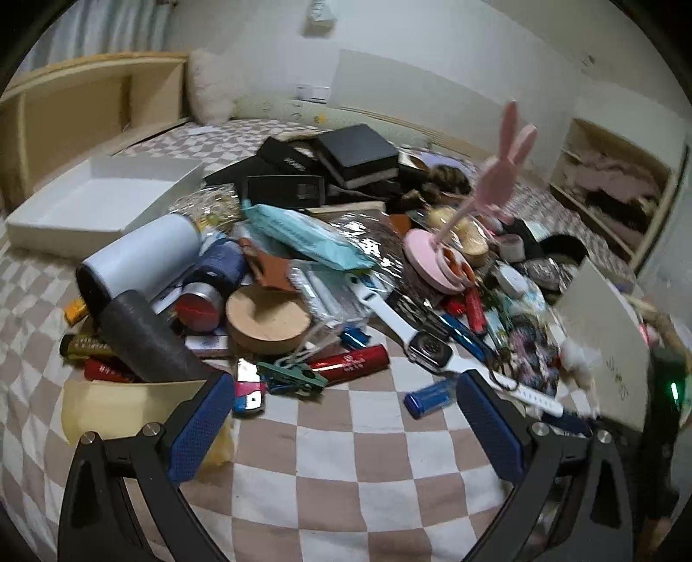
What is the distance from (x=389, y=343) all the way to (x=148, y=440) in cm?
21.7

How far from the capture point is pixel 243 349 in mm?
187

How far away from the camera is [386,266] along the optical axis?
0.28m

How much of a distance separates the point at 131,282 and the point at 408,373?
0.803ft

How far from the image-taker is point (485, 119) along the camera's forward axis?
1.00 m

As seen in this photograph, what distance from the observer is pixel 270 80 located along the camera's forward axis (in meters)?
0.87

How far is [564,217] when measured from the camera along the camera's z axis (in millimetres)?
893

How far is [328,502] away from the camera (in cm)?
12.5

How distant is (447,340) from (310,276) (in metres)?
0.15

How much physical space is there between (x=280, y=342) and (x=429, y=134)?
131.7 centimetres

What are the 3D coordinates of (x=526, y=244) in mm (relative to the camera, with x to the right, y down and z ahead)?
(346, -99, 411)

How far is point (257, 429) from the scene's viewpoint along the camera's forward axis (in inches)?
6.21

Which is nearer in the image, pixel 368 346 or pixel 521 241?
pixel 368 346

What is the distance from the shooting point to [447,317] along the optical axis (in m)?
0.27

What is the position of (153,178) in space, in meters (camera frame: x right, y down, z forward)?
(-0.362, -0.225, 0.373)

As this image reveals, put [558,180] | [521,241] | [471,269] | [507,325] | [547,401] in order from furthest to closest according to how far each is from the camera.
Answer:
[558,180], [521,241], [471,269], [507,325], [547,401]

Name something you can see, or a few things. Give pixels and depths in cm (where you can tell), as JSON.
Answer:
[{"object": "checkered bedspread", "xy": [346, 467], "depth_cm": 14.8}, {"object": "white tumbler", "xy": [143, 254], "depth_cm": 17.1}, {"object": "blue lighter", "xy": [427, 397], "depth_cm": 19.4}, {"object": "green clip", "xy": [294, 374], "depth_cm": 18.1}, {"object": "red lighter", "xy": [350, 360], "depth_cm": 21.3}, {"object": "wooden headboard shelf", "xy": [87, 112]}]

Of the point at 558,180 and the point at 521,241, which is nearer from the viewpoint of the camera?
the point at 521,241
